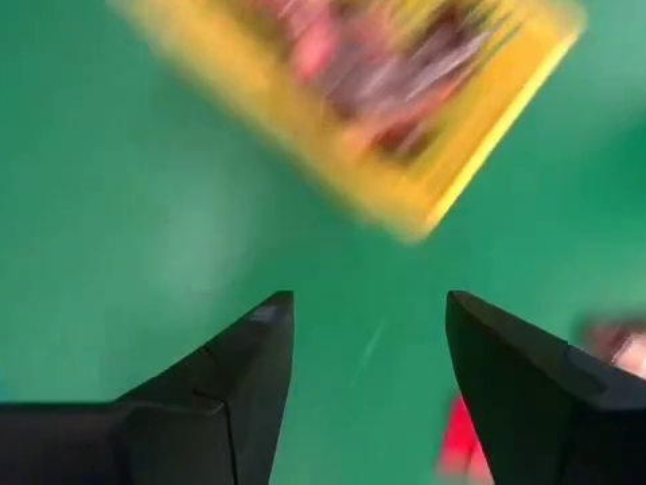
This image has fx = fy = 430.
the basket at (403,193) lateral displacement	15 mm right.
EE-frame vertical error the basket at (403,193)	12 mm up.
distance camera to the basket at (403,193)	176 mm.
